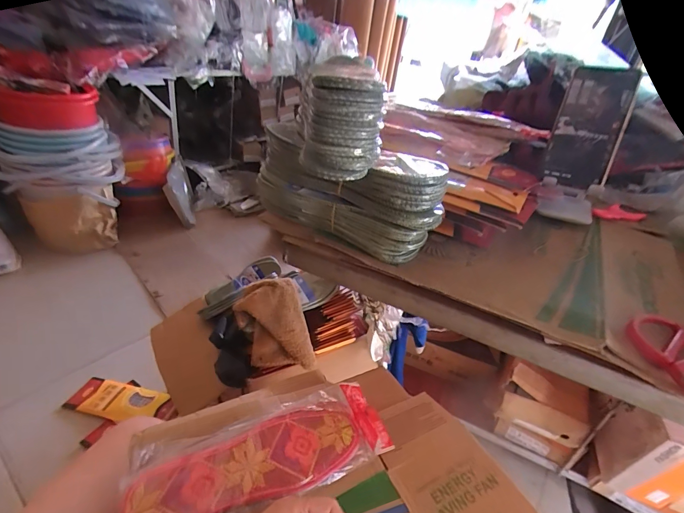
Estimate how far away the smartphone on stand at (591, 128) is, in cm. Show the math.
Endpoints: (612, 67), (567, 186)
Physical size ≈ 16.1 cm
Apparent size = sqrt((612 - 567)^2 + (186 - 67)^2) = 127 px
Focal length ≈ 350 px
Distance from the camera = focal length * physical size / apparent size = 350 * 16.1 / 127 = 44.4 cm
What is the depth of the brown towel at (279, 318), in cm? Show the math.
Endpoints: (261, 280), (283, 366)
Physical size ≈ 19.0 cm
Apparent size = sqrt((283 - 261)^2 + (366 - 280)^2) = 89 px
Distance from the camera = focal length * physical size / apparent size = 350 * 19.0 / 89 = 74.7 cm
